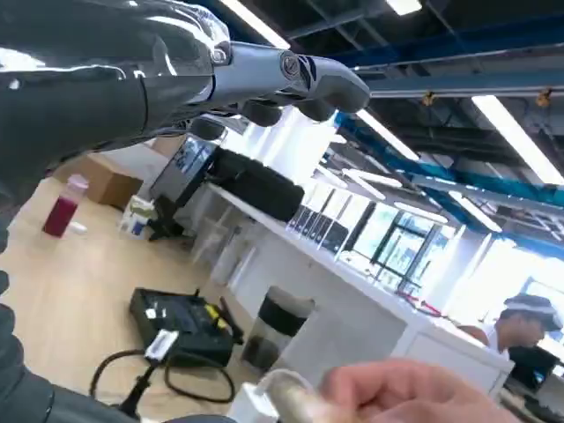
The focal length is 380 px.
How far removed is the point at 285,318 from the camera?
25.89 inches

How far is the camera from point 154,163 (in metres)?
1.531

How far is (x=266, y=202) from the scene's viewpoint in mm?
1014

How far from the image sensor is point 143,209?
1.096m

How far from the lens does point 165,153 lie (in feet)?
5.229

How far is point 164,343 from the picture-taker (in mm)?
360
